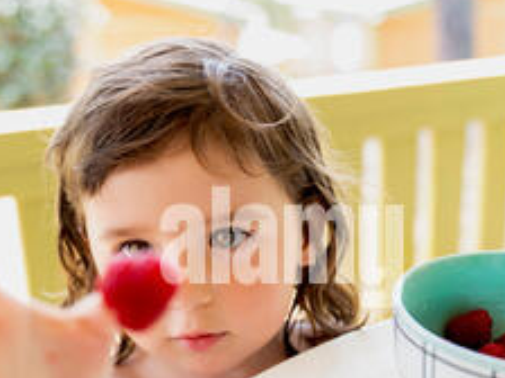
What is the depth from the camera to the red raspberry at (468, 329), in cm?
56.0
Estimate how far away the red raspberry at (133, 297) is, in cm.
34.7
